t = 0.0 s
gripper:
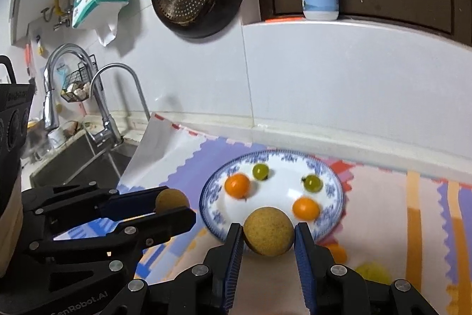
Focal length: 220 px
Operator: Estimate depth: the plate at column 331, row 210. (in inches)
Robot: 11.4
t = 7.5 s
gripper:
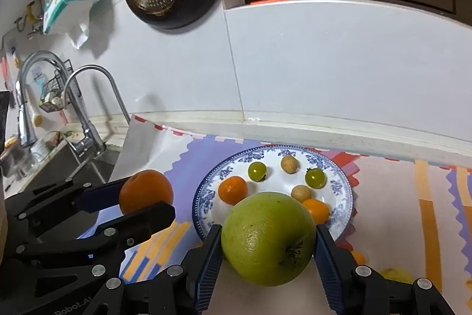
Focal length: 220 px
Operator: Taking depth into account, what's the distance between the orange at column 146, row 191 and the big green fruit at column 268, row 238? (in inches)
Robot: 3.7
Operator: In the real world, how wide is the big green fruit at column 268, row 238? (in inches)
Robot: 1.8
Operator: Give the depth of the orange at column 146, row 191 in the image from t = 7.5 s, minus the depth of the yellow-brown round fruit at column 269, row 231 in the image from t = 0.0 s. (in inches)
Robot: 1.1
